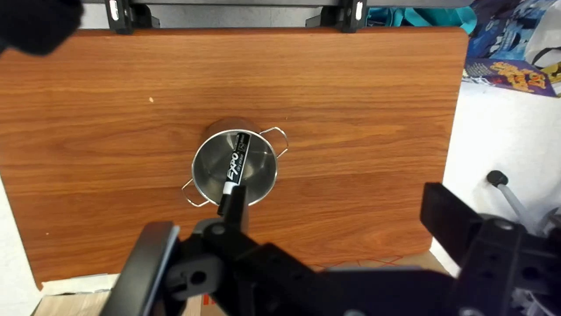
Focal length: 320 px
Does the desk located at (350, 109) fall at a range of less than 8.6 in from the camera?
No
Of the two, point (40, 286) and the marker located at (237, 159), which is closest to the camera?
marker located at (237, 159)
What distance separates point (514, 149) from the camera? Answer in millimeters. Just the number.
1244
